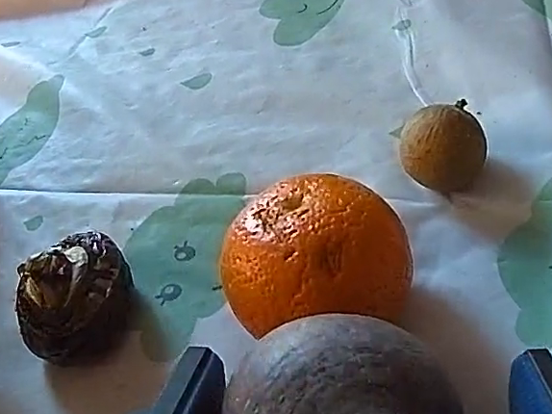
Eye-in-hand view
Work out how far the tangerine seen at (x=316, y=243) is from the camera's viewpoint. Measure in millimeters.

around 127 millimeters

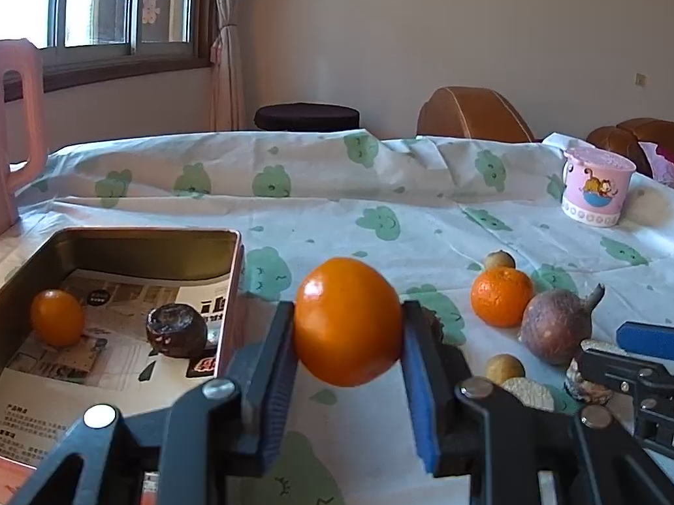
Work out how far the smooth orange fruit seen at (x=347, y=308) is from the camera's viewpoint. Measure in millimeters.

around 104 millimeters

